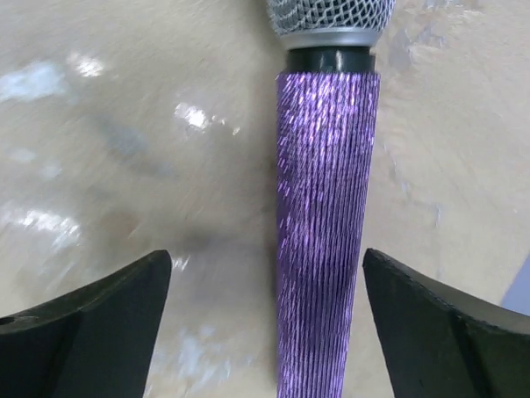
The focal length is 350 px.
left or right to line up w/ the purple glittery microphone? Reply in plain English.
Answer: The purple glittery microphone? right.
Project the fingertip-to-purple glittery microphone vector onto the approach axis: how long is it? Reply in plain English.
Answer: Something like 27 millimeters.
